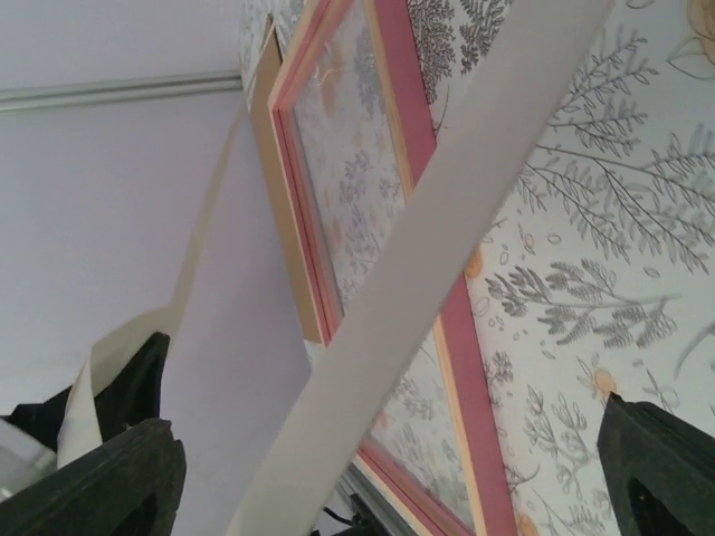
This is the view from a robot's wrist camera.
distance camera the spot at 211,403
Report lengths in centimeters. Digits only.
87.8

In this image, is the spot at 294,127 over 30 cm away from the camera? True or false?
True

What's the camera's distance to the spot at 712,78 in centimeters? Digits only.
12.4

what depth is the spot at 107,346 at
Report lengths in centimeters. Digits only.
31.0

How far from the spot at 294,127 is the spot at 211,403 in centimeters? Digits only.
54.9

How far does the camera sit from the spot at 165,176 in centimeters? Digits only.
88.5

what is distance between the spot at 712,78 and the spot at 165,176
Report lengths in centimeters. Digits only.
88.6

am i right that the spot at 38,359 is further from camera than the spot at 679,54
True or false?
True

